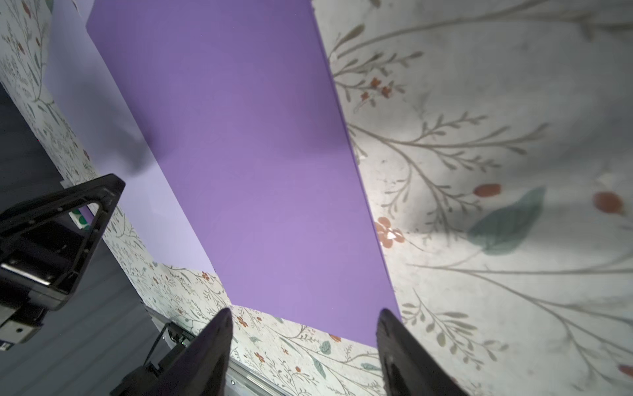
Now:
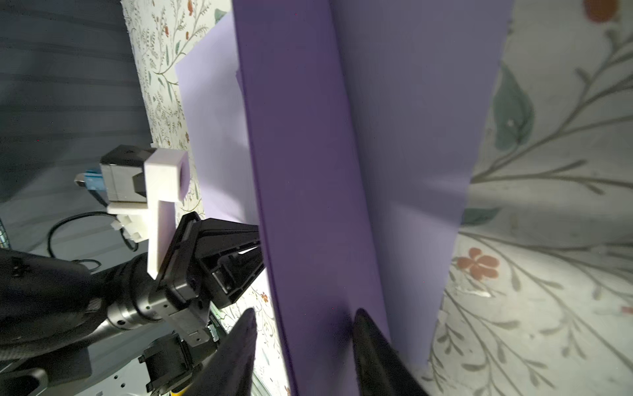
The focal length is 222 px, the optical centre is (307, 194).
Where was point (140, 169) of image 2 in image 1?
moved
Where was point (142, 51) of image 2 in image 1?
[14, 85]
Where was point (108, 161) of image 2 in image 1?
moved
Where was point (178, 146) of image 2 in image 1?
[85, 170]
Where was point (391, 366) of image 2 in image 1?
on the gripper
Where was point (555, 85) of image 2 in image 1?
out of view
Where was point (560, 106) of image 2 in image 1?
out of view
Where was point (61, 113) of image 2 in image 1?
out of view
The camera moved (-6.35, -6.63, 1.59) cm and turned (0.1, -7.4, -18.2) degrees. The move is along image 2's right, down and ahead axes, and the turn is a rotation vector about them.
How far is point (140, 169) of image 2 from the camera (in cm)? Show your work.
Match in image 1: it moved, so can't triangulate
Depth: about 14.0 cm
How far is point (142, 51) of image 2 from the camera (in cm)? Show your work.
Match in image 1: (14, 85)
Lens distortion: small, but non-square pixels can throw off triangulation
Depth: about 46.6 cm
